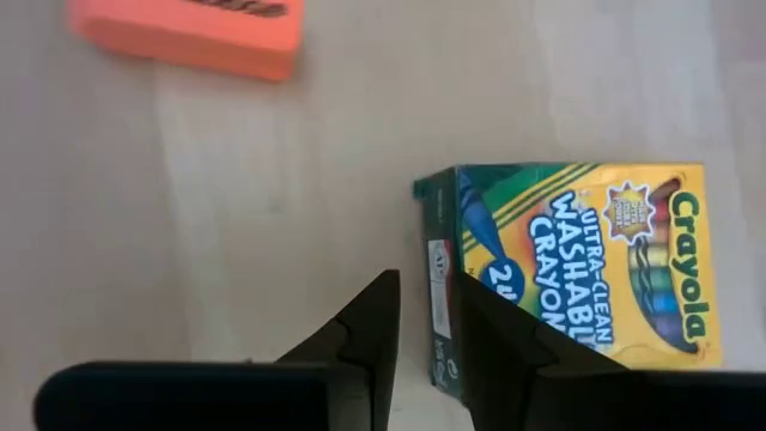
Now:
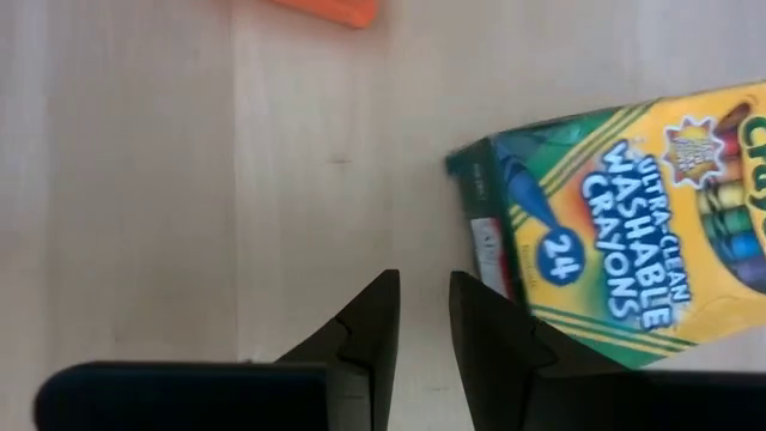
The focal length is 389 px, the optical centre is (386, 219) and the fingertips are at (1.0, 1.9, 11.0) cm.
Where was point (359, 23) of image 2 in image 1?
[277, 79]
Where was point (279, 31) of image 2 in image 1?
[199, 91]
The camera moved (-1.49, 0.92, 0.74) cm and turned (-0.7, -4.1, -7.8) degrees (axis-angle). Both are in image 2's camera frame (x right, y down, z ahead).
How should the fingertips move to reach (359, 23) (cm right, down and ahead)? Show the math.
Match in image 1: (277, 79)
Lens distortion: small
Corrected for the turn = (277, 79) rotated by (0.7, 4.1, 7.8) degrees = (326, 64)
Disparity in y = 64 - 23 = 41 px
Pixels from centre = 64 - 219 = -155 px
Depth = (focal length * move down - pixels from centre * move ahead) / disparity = (389 * 0.92 - (-155) * 0.74) / 41 = (357.88 - (-114.7)) / 41 = 472.58 / 41 = 11.5 cm
Right of the camera = (x - centre x) * depth / focal length = (359 - 386) * 11.5 / 389 = -0.8 cm
Down from the camera = (y - centre y) * depth / focal length = (23 - 219) * 11.5 / 389 = -5.8 cm
Offset = (right, down, depth) - fingertips = (-0.8, -5.8, 11.5) - (1.0, 1.9, 11.0) = (-1.8, -7.7, 0.5) cm
Between the fingers? no
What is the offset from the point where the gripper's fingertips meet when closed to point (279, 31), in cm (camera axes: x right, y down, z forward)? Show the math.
Match in image 1: (199, 91)
Lens distortion: small
Corrected for the turn = (199, 91) rotated by (0.7, 4.1, 7.8) degrees = (250, 68)
Disparity in y = 68 - 31 = 37 px
Pixels from centre = 68 - 219 = -151 px
Depth = (focal length * move down - pixels from centre * move ahead) / disparity = (389 * 0.92 - (-151) * 0.74) / 37 = (357.88 - (-111.74)) / 37 = 469.62 / 37 = 12.7 cm
Right of the camera = (x - centre x) * depth / focal length = (279 - 386) * 12.7 / 389 = -3.5 cm
Down from the camera = (y - centre y) * depth / focal length = (31 - 219) * 12.7 / 389 = -6.1 cm
Offset = (right, down, depth) - fingertips = (-3.5, -6.1, 12.7) - (1.0, 1.9, 11.0) = (-4.5, -8.0, 1.7) cm
Between the fingers? no
